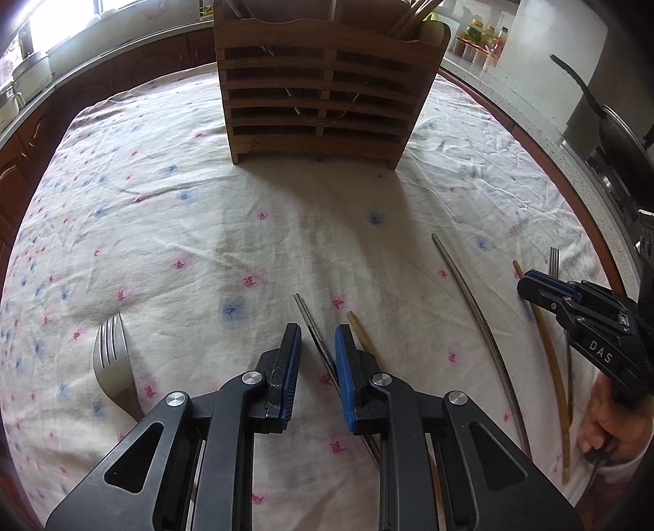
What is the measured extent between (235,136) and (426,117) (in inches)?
10.22

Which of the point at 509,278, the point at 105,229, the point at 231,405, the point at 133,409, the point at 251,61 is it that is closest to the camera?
the point at 231,405

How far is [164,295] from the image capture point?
0.12m

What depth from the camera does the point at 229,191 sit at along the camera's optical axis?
0.546 ft

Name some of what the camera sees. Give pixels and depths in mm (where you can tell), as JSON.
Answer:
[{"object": "pan", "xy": [613, 123]}, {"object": "long metal chopstick", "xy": [470, 302], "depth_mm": 146}, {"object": "flowered tablecloth", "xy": [184, 229], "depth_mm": 148}, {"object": "fork", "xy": [108, 360], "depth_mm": 94}, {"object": "wooden chopstick", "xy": [360, 331], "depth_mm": 130}, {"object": "slatted wooden utensil holder", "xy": [319, 102], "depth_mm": 145}]

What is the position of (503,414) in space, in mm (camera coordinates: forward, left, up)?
(110, -124, -97)

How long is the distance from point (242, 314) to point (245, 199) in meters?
0.08

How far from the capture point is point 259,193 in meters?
0.17

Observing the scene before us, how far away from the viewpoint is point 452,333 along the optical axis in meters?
0.14

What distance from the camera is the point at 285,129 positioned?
166mm

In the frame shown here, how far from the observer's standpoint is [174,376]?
10.6cm

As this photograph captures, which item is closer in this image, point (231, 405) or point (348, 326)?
point (231, 405)

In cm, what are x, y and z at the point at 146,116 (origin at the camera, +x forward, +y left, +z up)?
(22.1, 21.1, 19.1)

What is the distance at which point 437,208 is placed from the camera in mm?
183

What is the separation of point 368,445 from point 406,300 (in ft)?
0.28

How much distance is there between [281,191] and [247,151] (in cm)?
4.7

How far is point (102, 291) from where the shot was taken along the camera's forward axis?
0.12 meters

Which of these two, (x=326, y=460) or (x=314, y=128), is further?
(x=314, y=128)
